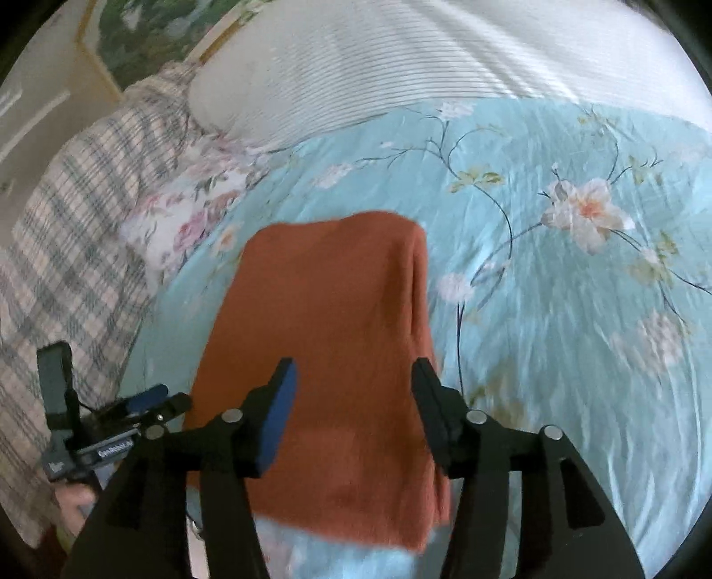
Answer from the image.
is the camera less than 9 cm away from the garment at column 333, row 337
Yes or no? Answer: No
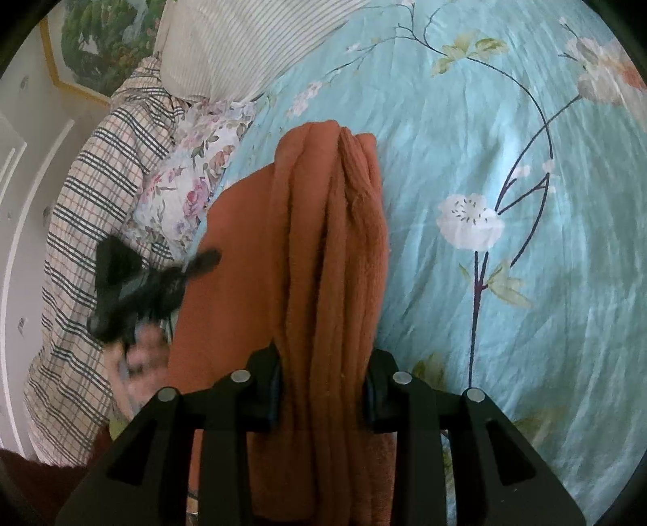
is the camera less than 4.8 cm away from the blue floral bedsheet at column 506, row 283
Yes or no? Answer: No
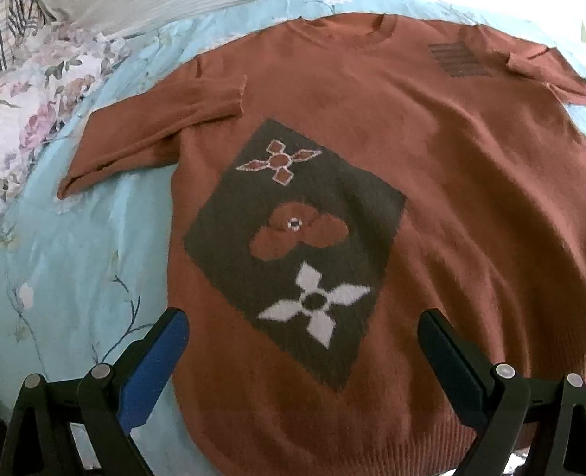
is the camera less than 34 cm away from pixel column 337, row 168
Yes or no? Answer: Yes
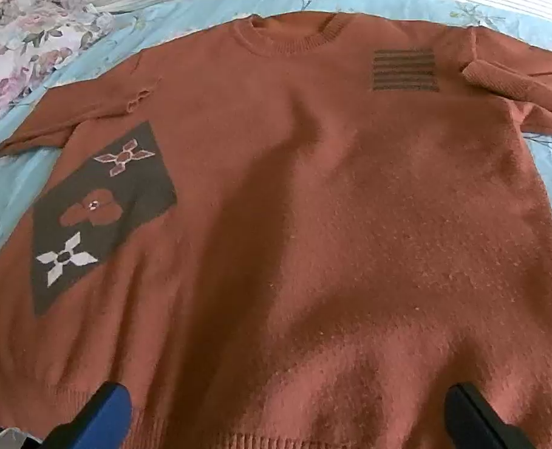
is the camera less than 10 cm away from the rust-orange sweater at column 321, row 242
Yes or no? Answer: No
